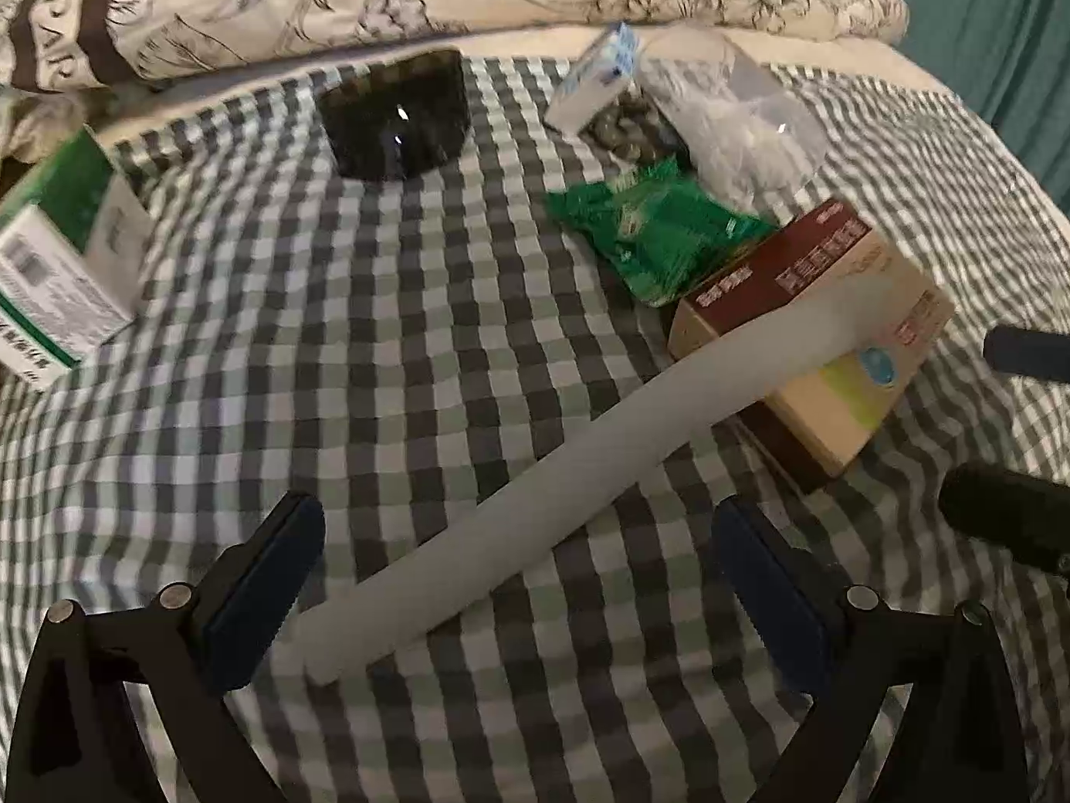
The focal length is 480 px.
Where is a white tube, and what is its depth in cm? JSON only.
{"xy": [581, 474], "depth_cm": 12.3}
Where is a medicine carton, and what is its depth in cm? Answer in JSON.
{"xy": [836, 335], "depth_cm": 11.9}
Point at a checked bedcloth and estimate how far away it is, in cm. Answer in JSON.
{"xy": [288, 374], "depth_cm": 15.0}
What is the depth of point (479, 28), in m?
0.303
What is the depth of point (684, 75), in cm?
18.6
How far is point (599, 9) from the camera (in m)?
0.300
